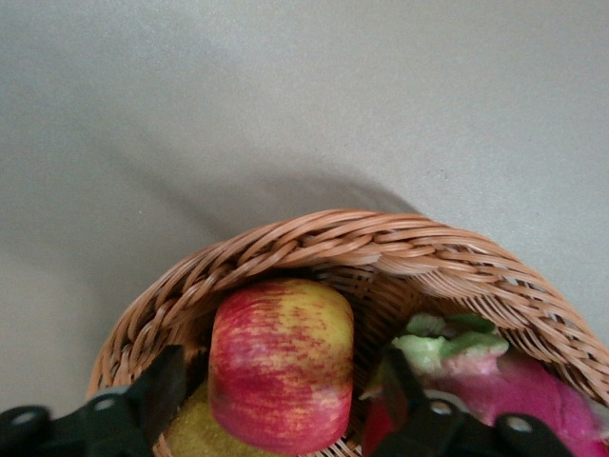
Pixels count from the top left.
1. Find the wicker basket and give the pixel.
343,239
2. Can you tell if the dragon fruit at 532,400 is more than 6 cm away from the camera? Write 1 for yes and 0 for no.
1
